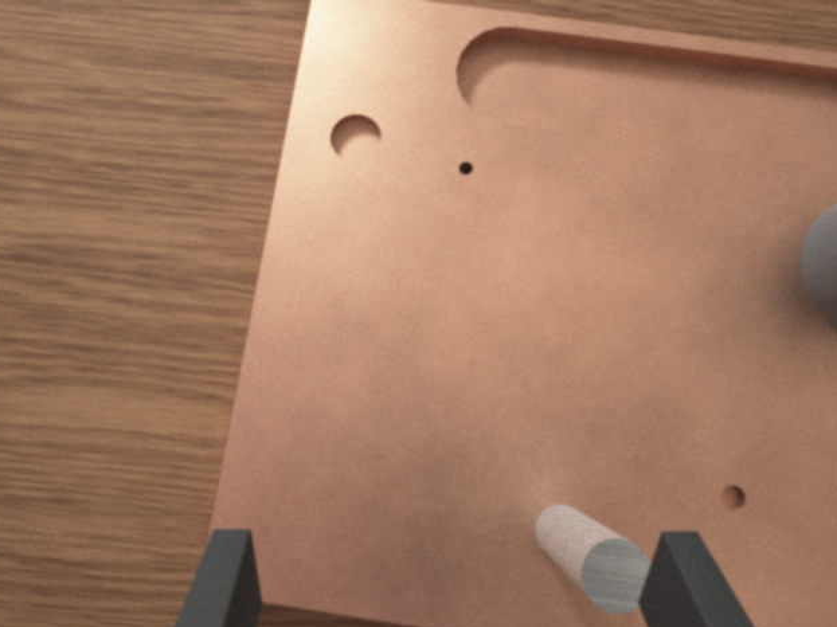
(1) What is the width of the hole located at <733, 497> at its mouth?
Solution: 0.7cm
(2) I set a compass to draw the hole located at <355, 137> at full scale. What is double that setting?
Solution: 1.6cm
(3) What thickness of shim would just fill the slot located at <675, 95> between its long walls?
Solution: 3.2cm
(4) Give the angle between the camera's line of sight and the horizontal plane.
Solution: 80°
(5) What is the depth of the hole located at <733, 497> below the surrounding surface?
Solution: 0.4cm
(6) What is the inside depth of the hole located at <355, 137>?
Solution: 0.3cm
